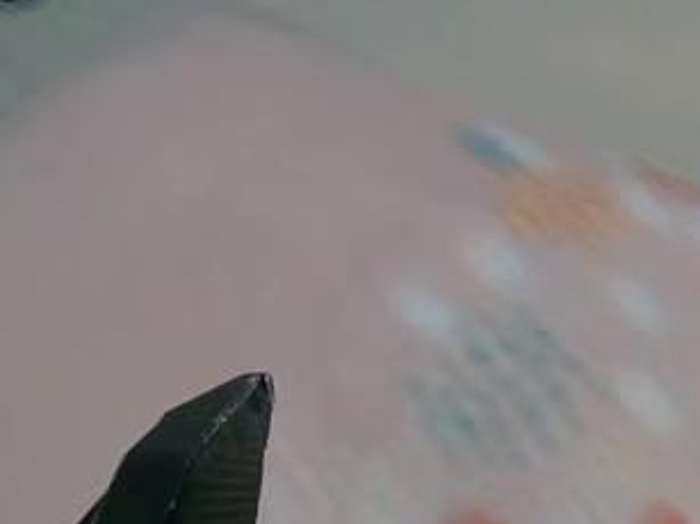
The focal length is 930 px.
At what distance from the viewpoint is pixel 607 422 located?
0.960ft

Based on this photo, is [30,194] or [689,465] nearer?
[689,465]

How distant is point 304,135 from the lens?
15.59 inches

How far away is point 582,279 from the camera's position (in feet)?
1.09

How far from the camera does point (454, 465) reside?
0.942 feet

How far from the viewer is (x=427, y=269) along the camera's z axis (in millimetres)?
337

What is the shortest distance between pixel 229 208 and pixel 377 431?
0.12 meters

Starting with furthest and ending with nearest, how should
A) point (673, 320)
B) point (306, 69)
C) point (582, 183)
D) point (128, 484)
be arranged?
1. point (306, 69)
2. point (582, 183)
3. point (673, 320)
4. point (128, 484)

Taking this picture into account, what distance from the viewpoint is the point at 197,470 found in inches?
3.52

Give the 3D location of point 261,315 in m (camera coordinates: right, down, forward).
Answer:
(-0.030, 0.019, 0.334)

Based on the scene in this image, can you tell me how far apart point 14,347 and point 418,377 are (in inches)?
5.63

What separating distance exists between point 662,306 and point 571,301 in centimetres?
3.5

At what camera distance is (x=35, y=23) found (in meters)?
0.83

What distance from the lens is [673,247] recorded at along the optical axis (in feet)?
1.15

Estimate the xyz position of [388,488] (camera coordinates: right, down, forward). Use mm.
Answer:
(12, 70, 286)

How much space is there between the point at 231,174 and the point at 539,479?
7.02 inches

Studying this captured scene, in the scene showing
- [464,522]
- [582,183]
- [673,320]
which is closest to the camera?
[464,522]

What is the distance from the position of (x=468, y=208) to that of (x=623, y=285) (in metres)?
0.07

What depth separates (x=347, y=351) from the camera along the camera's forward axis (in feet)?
1.04

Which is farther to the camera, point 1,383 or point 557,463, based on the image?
point 1,383

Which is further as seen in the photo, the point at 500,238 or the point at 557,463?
the point at 500,238

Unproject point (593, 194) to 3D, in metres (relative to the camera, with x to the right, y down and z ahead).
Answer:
(0.098, -0.027, 0.366)

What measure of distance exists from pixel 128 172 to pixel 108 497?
320mm
